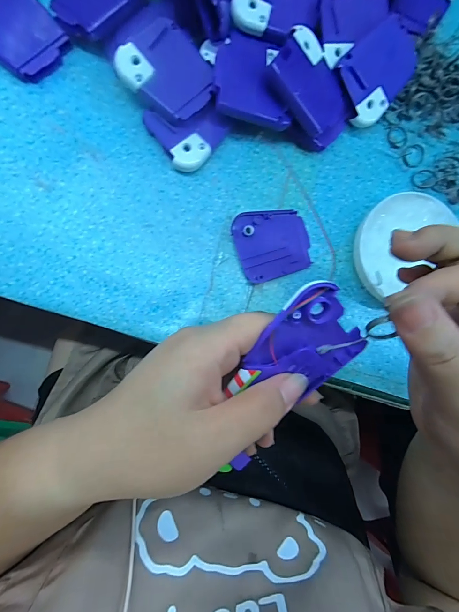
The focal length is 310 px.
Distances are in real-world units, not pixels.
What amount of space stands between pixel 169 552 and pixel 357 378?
18.1 centimetres

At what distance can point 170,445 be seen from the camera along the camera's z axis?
126mm

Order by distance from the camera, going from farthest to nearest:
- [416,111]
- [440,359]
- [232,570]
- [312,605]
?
[416,111]
[232,570]
[312,605]
[440,359]

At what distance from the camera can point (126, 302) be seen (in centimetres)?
22.6

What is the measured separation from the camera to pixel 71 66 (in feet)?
0.732

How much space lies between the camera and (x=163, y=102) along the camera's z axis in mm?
211

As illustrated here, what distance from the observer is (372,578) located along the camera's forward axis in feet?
0.698

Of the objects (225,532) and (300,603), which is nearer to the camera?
(300,603)

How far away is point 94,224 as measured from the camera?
0.223m

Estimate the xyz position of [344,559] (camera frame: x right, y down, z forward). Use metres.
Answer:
(0.076, 0.168, 0.204)

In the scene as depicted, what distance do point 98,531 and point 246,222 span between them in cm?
22.8

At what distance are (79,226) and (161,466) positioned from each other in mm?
176

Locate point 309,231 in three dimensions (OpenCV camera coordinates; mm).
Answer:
(65, -61, 249)

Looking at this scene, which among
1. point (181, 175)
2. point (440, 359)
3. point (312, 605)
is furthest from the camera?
point (181, 175)

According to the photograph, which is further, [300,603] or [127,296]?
[127,296]

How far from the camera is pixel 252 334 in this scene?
0.147 m

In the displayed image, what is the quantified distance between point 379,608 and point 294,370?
174 millimetres

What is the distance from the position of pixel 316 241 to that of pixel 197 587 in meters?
0.246

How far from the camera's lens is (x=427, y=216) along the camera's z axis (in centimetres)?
24.8

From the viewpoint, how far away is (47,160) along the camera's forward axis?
0.718 feet

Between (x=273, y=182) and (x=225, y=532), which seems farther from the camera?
(x=273, y=182)

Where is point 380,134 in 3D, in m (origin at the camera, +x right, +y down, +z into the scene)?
(0.128, -0.145, 0.259)

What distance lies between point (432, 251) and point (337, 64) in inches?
6.72
